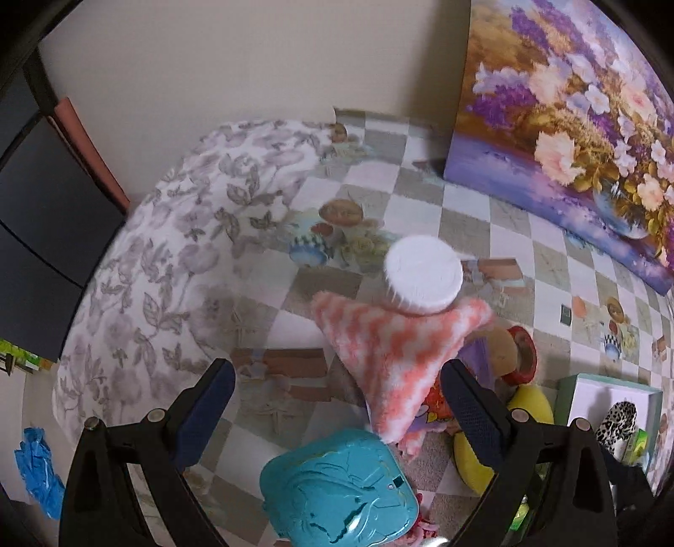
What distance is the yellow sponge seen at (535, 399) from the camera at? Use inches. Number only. 6.2
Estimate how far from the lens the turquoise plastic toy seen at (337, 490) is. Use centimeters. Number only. 11.0
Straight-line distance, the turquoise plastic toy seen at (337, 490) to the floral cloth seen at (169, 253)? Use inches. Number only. 13.5
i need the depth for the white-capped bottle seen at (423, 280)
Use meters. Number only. 0.146
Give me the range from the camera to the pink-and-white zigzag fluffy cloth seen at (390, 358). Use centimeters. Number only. 13.9
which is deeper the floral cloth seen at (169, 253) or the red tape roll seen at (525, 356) floral cloth
